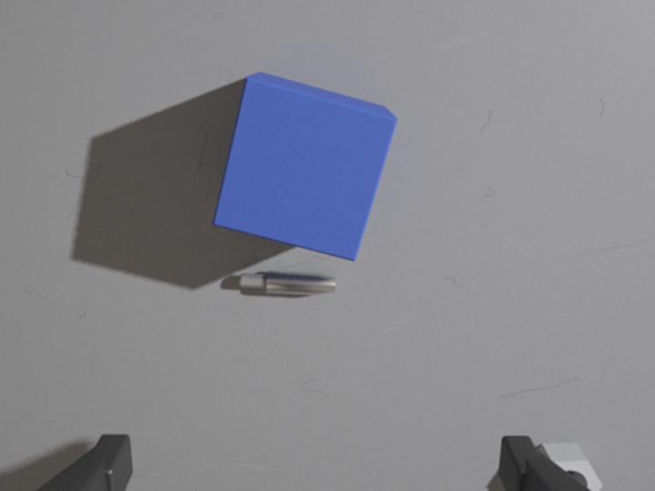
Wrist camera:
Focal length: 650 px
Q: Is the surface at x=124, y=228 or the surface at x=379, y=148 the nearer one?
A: surface at x=379, y=148
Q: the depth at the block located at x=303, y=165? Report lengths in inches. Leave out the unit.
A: 8
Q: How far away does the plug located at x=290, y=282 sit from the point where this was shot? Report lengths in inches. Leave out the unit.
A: 10
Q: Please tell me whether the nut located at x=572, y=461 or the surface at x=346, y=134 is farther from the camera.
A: nut located at x=572, y=461
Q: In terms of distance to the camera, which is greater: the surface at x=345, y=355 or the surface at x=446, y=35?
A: surface at x=345, y=355
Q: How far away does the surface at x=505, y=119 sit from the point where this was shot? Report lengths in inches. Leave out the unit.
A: 10
